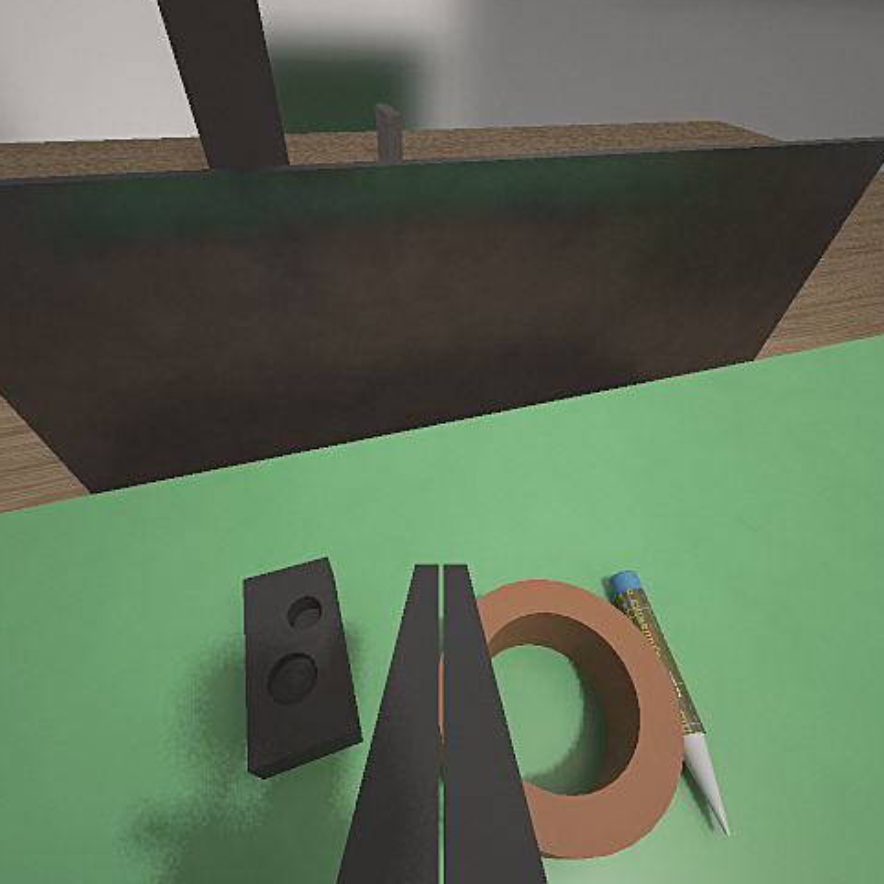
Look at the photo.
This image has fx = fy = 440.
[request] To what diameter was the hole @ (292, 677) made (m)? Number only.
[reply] 0.025
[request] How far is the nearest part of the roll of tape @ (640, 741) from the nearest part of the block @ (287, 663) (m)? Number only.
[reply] 0.038
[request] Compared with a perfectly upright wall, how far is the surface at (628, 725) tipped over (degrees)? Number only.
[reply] 0
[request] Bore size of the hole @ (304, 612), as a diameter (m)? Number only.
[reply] 0.019
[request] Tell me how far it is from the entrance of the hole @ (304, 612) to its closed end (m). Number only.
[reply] 0.017
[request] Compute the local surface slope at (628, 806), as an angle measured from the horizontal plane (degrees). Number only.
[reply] 0
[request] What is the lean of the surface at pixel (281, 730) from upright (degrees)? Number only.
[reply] 90
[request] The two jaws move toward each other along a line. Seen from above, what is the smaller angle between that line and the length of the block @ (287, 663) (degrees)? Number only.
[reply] 72
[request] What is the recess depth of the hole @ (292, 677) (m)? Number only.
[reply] 0.010
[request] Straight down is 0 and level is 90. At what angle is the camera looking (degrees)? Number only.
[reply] 44
